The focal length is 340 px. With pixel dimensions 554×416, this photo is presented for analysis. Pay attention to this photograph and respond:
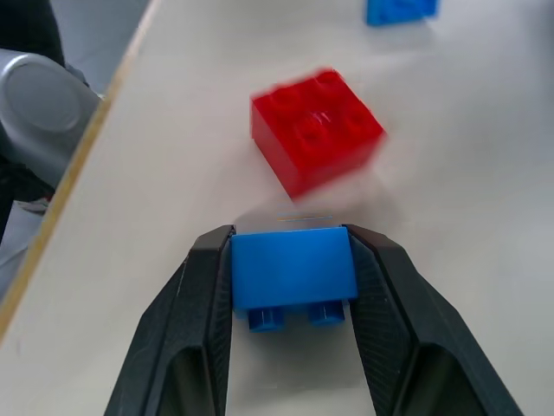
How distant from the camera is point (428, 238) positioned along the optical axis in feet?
0.378

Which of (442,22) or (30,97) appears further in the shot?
(30,97)

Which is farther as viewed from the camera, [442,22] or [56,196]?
[442,22]

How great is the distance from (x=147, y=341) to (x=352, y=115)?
8.4 centimetres

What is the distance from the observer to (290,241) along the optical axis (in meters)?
0.087

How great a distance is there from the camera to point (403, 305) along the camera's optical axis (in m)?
0.063

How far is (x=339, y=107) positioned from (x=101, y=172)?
0.281 feet

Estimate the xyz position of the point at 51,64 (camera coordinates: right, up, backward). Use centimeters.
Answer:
(-18.4, 11.9, -28.2)

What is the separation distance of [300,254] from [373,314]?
0.88 inches

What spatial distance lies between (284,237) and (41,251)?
81 millimetres

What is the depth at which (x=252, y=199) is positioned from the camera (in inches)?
4.78

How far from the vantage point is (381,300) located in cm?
6.9

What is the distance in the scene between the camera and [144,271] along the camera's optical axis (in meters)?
0.109

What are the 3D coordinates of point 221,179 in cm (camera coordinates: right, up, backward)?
(-1.9, 1.0, -12.4)

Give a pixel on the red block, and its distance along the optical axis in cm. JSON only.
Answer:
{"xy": [316, 130], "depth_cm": 10.5}

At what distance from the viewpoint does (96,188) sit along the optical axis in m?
0.119

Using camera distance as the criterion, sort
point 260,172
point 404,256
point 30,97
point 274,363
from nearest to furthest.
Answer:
1. point 404,256
2. point 274,363
3. point 260,172
4. point 30,97

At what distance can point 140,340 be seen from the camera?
60 millimetres
